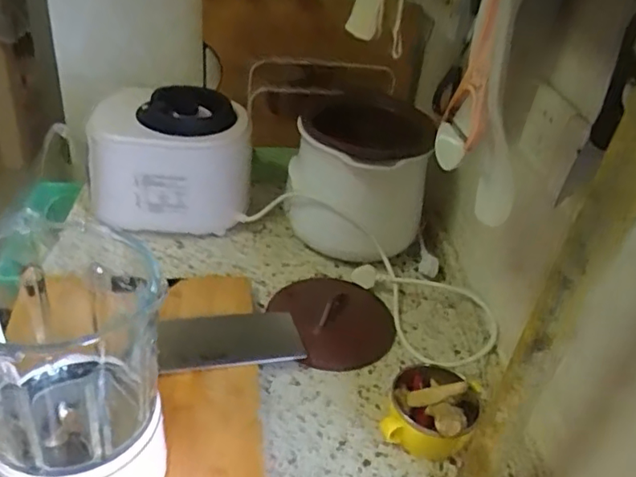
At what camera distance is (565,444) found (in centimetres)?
57.1

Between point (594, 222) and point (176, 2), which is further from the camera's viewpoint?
point (176, 2)

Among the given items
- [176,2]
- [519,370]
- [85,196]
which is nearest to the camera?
[519,370]

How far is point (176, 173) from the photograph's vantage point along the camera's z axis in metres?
0.816

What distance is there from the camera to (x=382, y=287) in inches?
32.27

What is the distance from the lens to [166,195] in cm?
83.4

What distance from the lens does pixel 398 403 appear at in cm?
62.6

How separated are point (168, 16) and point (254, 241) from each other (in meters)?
0.420

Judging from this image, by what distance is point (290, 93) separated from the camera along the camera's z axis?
1.008 m

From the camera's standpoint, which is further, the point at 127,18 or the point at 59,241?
the point at 127,18

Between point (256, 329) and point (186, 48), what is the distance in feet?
1.803

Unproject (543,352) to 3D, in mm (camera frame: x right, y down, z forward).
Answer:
(162, 82, 417)

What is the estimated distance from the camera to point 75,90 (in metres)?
1.090

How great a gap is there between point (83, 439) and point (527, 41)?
0.570 meters

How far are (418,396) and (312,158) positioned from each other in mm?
383

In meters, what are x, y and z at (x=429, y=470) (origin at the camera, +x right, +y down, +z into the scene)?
(0.116, 0.243, 0.606)

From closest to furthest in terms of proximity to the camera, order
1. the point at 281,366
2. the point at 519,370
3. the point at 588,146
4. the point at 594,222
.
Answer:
1. the point at 594,222
2. the point at 519,370
3. the point at 588,146
4. the point at 281,366

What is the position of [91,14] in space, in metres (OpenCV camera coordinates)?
(-0.389, -0.385, 0.997)

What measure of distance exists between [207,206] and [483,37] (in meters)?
0.501

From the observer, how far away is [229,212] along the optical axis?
0.870 metres

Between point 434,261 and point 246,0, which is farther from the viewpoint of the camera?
point 246,0

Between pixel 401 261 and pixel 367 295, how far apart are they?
0.115 meters

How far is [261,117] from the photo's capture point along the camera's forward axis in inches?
45.25
